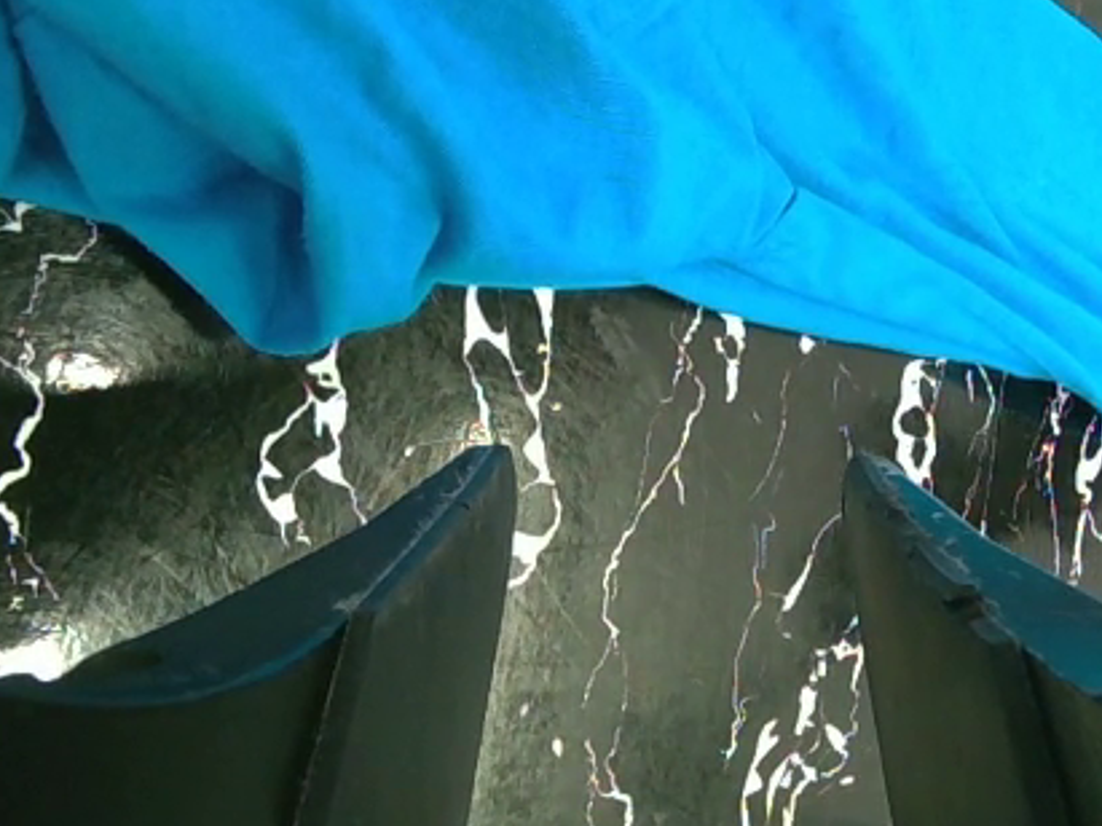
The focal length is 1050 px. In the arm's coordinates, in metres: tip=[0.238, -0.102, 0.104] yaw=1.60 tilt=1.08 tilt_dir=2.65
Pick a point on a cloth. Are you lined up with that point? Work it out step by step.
Cloth: pixel (371, 1)
Going straight down, the gripper lands at: (369, 438)
Offset right in the image ≈ -0.023 m
Offset up in the image ≈ 0.076 m
Image right, in the arm's axes = (cos(yaw), sin(yaw)) = (cos(1.60), sin(1.60)) = (-0.029, 1.000)
Image up, in the arm's axes = (-sin(yaw), cos(yaw)) = (-1.000, -0.029)
Move = offset right · image right + offset up · image up = -0.023 · (-0.029, 1.000) + 0.076 · (-1.000, -0.029) = (-0.075, -0.025) m
New position = tip + move = (0.238, -0.102) + (-0.075, -0.025) = (0.163, -0.127) m
Distance to move = √((-0.075)² + (-0.025)²) = 0.079 m
Lined up (within 0.02 m)? 0.079 ≥ 0.02, so no
